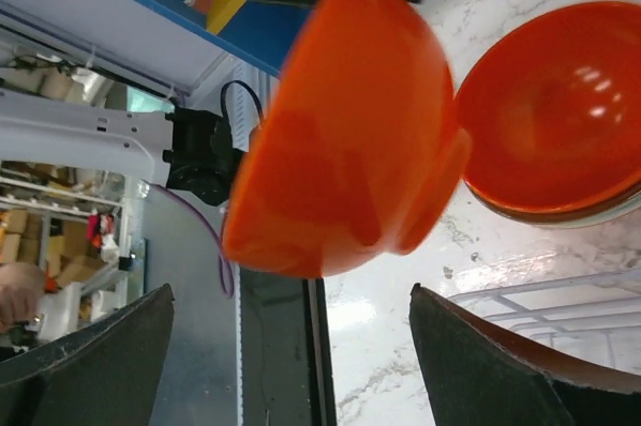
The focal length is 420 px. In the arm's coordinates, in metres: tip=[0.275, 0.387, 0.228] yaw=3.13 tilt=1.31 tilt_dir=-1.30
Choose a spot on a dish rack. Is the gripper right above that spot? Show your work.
Dish rack: at (584, 317)
Spot straight below the gripper: (519, 333)
Gap right in the picture ≈ 0.042 m
Gap up in the picture ≈ 0.006 m
Picture right, in the arm's axes = (cos(yaw), sin(yaw)) = (cos(3.13), sin(3.13)) = (-1.000, 0.012)
Picture up, in the arm's axes = (-sin(yaw), cos(yaw)) = (-0.012, -1.000)
Move = gap right × picture right + gap up × picture up = 0.042 × (-1.000, 0.012) + 0.006 × (-0.012, -1.000) = (-0.042, -0.005) m
New position = tip + move = (0.275, 0.387) + (-0.042, -0.005) = (0.233, 0.382) m
Length of the move = √((-0.042)² + (-0.005)²) = 0.042 m
Lined up (within 0.02 m)? 0.042 ≥ 0.02, so no
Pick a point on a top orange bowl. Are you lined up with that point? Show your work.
Top orange bowl: at (549, 104)
Spot straight below the gripper: (519, 333)
Gap right in the picture ≈ 0.063 m
Gap up in the picture ≈ 0.120 m
Picture right, in the arm's axes = (cos(yaw), sin(yaw)) = (cos(3.13), sin(3.13)) = (-1.000, 0.012)
Picture up, in the arm's axes = (-sin(yaw), cos(yaw)) = (-0.012, -1.000)
Move = gap right × picture right + gap up × picture up = 0.063 × (-1.000, 0.012) + 0.120 × (-0.012, -1.000) = (-0.064, -0.119) m
New position = tip + move = (0.275, 0.387) + (-0.064, -0.119) = (0.211, 0.268) m
Length of the move = √((-0.064)² + (-0.119)²) = 0.135 m
Lined up (within 0.02 m)? 0.135 ≥ 0.02, so no
